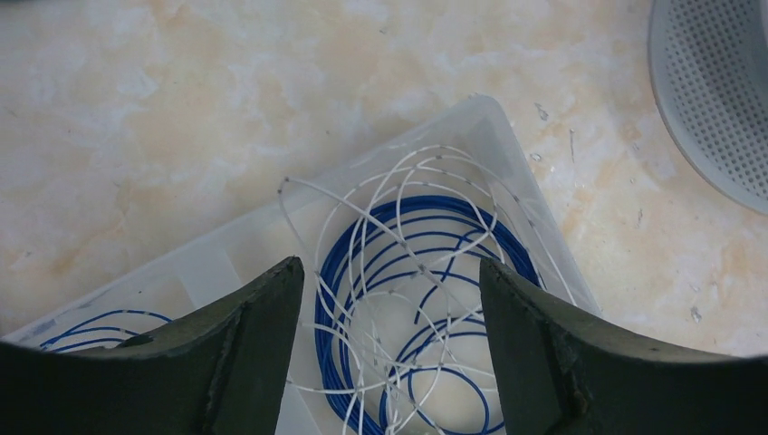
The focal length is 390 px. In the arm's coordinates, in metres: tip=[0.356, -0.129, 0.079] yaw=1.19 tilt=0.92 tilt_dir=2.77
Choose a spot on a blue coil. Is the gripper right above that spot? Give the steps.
Blue coil: pixel (441, 204)
Spot straight below the gripper: (390, 259)
Error right in the image ~ 0.026 m
Error up in the image ~ 0.030 m
Image right, in the arm's axes = (cos(yaw), sin(yaw)) = (cos(1.19), sin(1.19)) = (0.372, 0.928)
Image up, in the arm's axes = (-sin(yaw), cos(yaw)) = (-0.928, 0.372)
Move = error right * image right + error up * image up = 0.026 * (0.372, 0.928) + 0.030 * (-0.928, 0.372) = (-0.018, 0.035) m
Goal = tip + move = (0.356, -0.129) + (-0.018, 0.035) = (0.338, -0.094) m
Distance to move = sqrt((-0.018)**2 + 0.035**2) = 0.039 m
Lined up (within 0.02 m)? 0.039 >= 0.02, so no
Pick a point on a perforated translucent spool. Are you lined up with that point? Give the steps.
Perforated translucent spool: pixel (707, 52)
Spot straight below the gripper: (390, 259)
Error right in the image ~ 0.181 m
Error up in the image ~ 0.119 m
Image right, in the arm's axes = (cos(yaw), sin(yaw)) = (cos(1.19), sin(1.19)) = (0.372, 0.928)
Image up, in the arm's axes = (-sin(yaw), cos(yaw)) = (-0.928, 0.372)
Move = error right * image right + error up * image up = 0.181 * (0.372, 0.928) + 0.119 * (-0.928, 0.372) = (-0.043, 0.212) m
Goal = tip + move = (0.356, -0.129) + (-0.043, 0.212) = (0.313, 0.083) m
Distance to move = sqrt((-0.043)**2 + 0.212**2) = 0.216 m
Lined up (within 0.02 m)? 0.216 >= 0.02, so no
